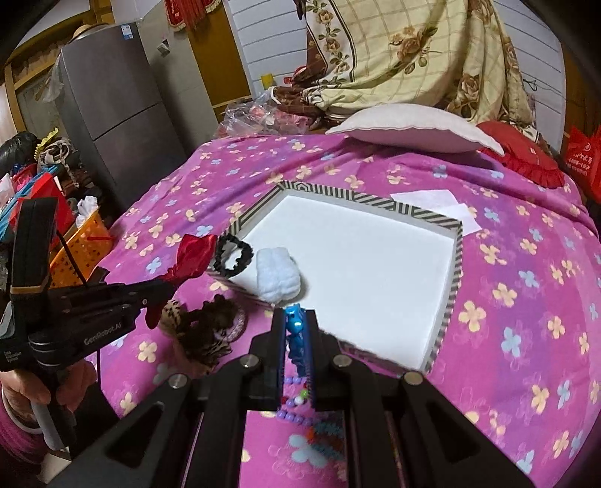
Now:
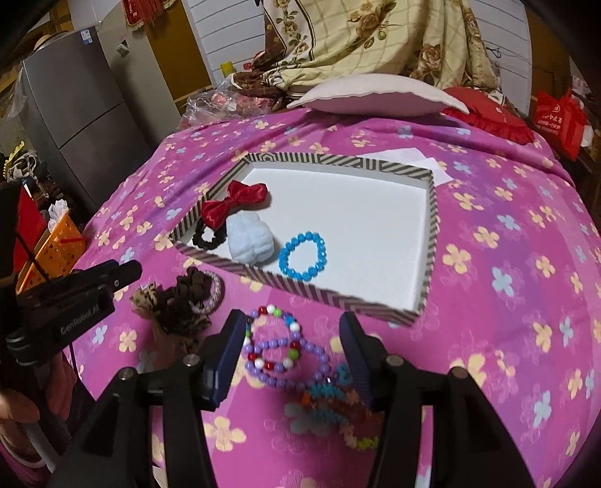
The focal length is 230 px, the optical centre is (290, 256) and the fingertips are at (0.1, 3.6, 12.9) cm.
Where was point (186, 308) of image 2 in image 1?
[209, 334]
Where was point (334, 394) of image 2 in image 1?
[336, 433]
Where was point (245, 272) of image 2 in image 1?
[270, 308]
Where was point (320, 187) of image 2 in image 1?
[351, 227]
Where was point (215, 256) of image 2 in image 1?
[243, 289]
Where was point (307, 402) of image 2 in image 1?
[311, 436]
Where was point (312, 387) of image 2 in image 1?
[318, 424]
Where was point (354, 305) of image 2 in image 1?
[368, 357]
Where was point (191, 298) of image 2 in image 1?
[215, 325]
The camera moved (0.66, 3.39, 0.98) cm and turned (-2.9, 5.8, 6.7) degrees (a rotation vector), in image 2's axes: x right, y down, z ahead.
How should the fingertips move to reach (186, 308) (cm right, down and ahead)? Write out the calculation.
Same point in image 1: (209, 334)
Lens distortion: too large to triangulate
Estimated depth ≈ 24.1 cm
Right of the camera ≈ -11.8 cm
Down from the camera ≈ 6.0 cm
From the fingertips = (right, down, depth) - fingertips = (-11.8, 6.0, 24.1) - (0.1, 3.6, 12.9) = (-11.9, 2.4, 11.2) cm
Between the fingers? no
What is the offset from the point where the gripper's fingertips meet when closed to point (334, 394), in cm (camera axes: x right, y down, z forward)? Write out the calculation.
Same point in image 1: (336, 433)
Lens distortion: too large to triangulate
Estimated depth ≈ 16.1 cm
Right of the camera ≈ 3.6 cm
Down from the camera ≈ 11.2 cm
From the fingertips = (right, down, depth) - fingertips = (3.6, 11.2, 16.1) - (0.1, 3.6, 12.9) = (3.5, 7.6, 3.2) cm
Between the fingers? no
